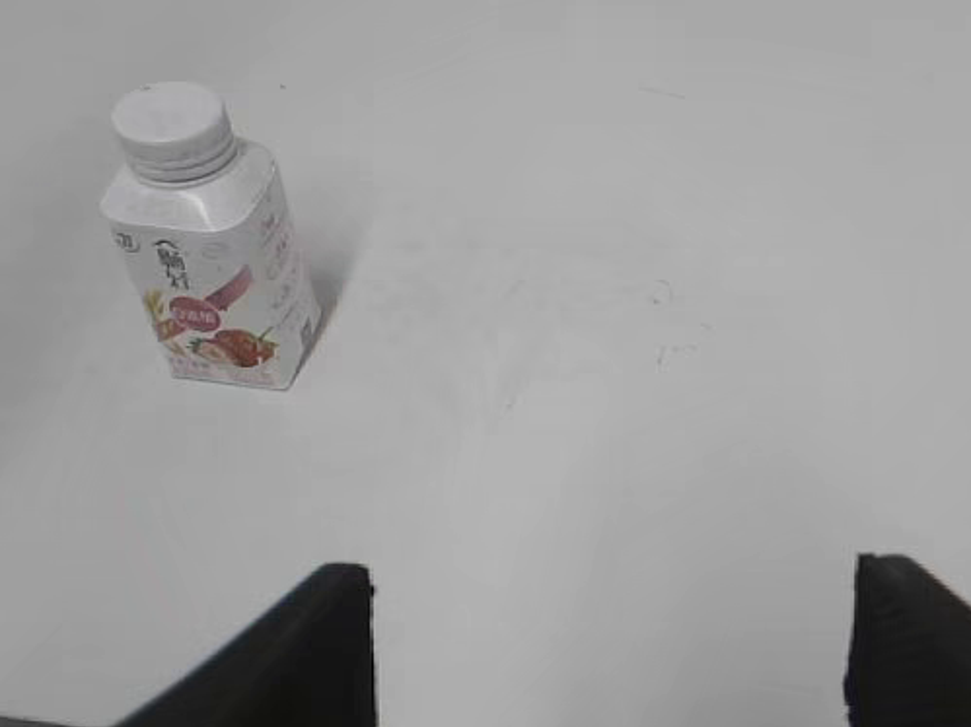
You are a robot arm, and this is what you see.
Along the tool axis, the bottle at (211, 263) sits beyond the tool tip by 0.27 metres.
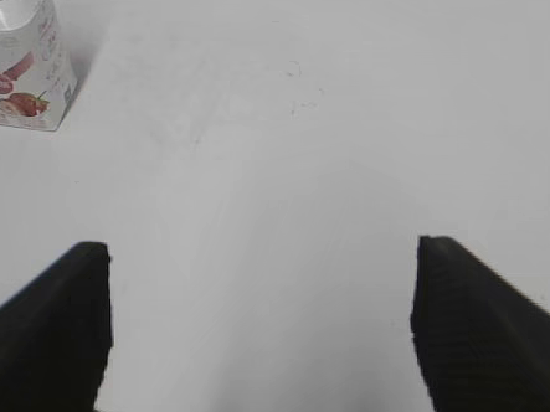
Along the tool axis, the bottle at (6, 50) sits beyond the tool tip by 0.27 metres.
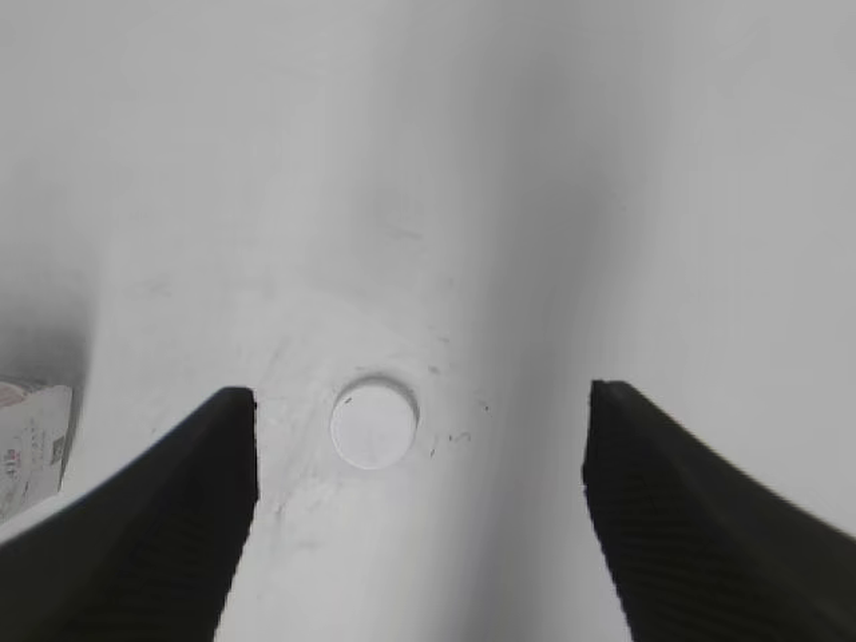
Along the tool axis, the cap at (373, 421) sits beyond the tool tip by 0.15 metres.
